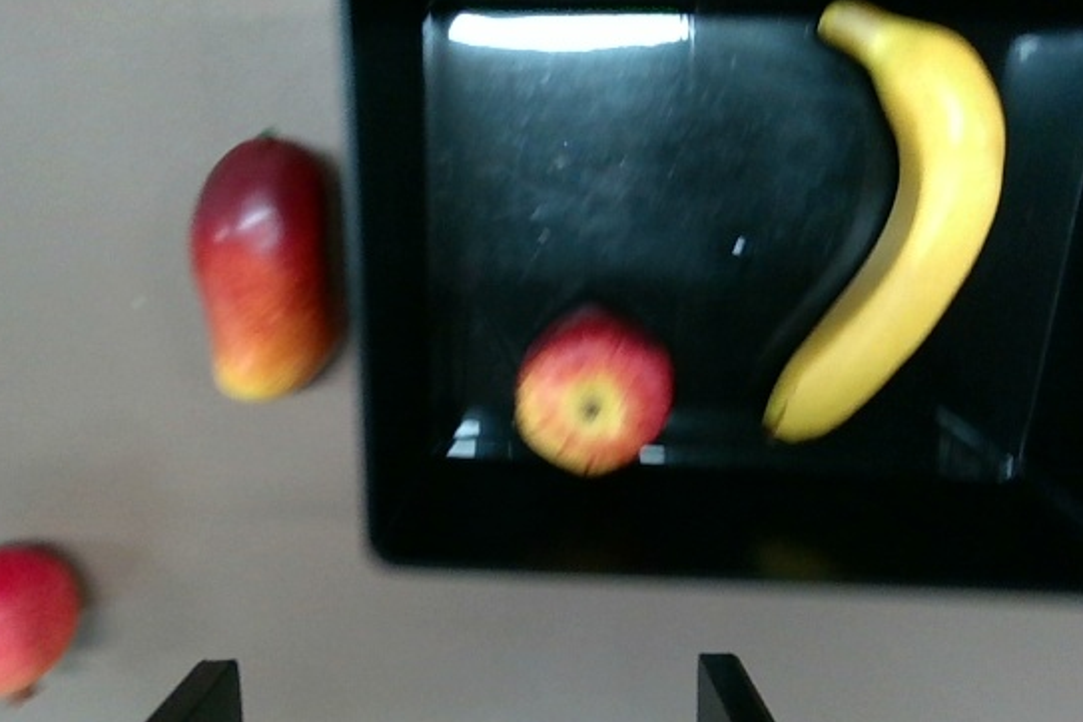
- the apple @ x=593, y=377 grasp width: 6.7 cm
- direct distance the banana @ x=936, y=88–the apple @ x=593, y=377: 18.2 cm
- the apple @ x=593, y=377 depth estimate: 32.3 cm
